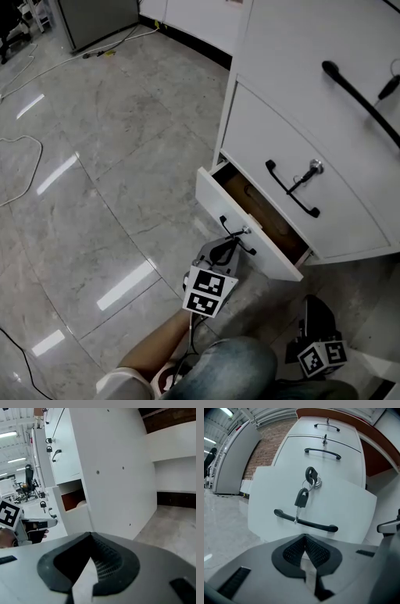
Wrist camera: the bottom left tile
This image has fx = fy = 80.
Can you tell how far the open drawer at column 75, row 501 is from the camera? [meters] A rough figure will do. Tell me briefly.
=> In camera coordinates, the open drawer at column 75, row 501 has a depth of 0.45m.
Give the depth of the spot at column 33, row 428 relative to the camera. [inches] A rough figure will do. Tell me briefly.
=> In this image, the depth of the spot at column 33, row 428 is roughly 74in.
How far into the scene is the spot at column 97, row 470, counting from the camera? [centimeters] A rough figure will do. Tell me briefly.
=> The spot at column 97, row 470 sits 17cm from the camera.
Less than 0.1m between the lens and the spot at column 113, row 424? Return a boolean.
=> False
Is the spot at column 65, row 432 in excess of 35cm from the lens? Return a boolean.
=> False
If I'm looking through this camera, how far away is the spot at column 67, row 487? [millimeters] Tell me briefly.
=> Looking through the camera, the spot at column 67, row 487 is about 418mm away.
